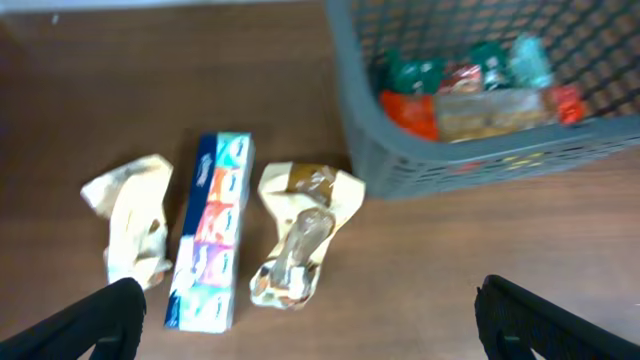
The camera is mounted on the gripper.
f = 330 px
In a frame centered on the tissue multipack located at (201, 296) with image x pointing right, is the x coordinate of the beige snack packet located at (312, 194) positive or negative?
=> Positive.
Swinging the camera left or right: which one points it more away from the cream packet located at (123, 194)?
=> Right.
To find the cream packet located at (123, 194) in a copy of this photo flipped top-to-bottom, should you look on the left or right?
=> Left.
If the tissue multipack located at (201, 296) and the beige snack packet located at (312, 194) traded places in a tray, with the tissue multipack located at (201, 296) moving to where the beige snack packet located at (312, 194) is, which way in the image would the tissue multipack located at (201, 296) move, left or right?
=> Right.
